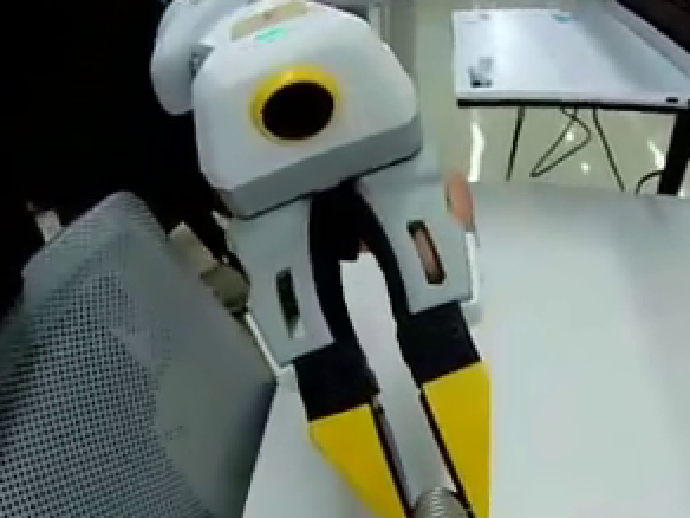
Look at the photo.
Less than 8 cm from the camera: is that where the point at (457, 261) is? no
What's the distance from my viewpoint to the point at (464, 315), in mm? 160 mm
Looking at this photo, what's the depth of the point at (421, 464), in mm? 284 mm
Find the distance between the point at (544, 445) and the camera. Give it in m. 0.279 m
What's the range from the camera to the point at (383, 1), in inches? 71.2 in
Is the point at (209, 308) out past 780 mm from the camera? no
